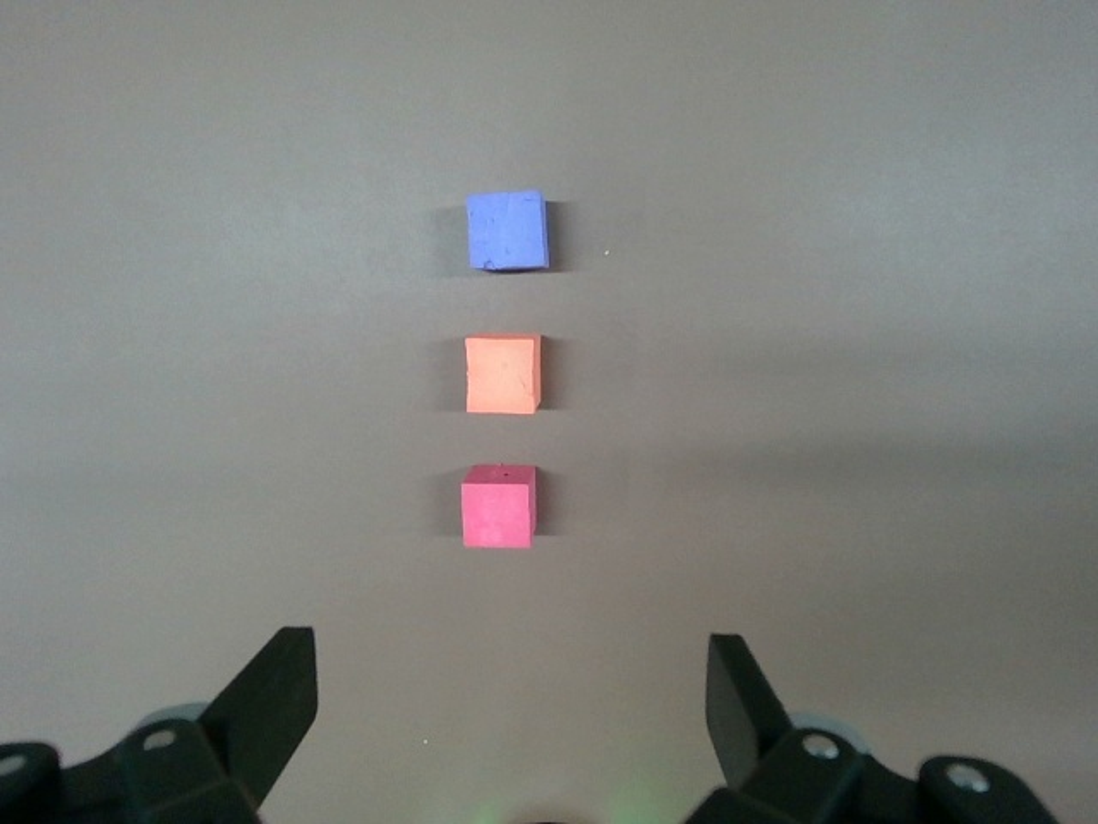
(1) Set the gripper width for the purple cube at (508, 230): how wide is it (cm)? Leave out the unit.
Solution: 6.5
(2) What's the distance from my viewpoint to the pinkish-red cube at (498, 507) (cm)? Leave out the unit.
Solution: 58.1
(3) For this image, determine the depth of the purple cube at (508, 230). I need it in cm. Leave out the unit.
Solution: 53.5
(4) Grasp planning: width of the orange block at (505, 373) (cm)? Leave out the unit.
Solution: 6.2
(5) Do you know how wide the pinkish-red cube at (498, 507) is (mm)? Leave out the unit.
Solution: 65
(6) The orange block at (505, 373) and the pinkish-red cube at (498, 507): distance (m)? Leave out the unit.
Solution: 0.118
